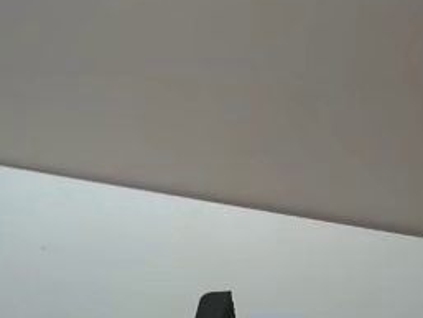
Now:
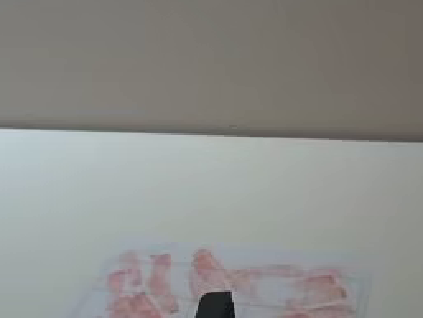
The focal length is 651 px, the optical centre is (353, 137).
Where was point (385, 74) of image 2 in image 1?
out of view
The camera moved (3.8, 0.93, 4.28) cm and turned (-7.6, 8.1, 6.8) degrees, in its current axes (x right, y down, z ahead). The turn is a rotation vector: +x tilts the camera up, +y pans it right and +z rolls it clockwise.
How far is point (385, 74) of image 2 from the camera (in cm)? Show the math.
Match in image 1: out of view, so can't triangulate
Estimated depth ≈ 60.8 cm
